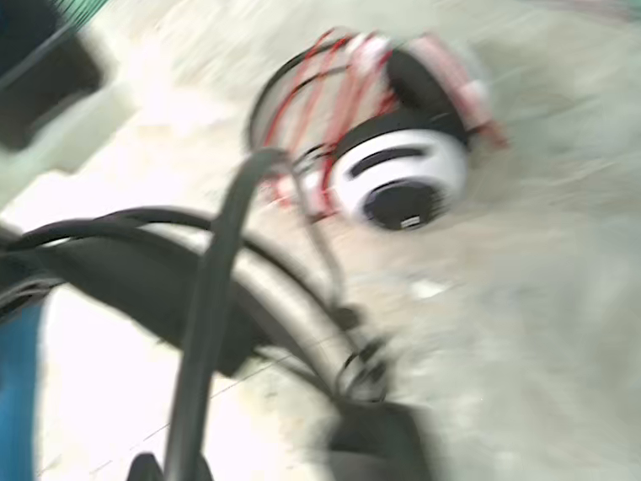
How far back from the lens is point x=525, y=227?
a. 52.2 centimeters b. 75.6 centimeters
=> a
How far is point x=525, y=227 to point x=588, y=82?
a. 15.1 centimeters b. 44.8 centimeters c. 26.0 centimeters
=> a
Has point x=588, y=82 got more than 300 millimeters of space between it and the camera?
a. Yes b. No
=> a
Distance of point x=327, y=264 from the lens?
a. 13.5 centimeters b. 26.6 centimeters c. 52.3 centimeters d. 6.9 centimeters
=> c
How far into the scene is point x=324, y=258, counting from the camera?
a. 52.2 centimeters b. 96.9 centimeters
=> a
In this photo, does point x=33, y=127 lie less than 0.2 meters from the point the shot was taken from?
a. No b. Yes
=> b
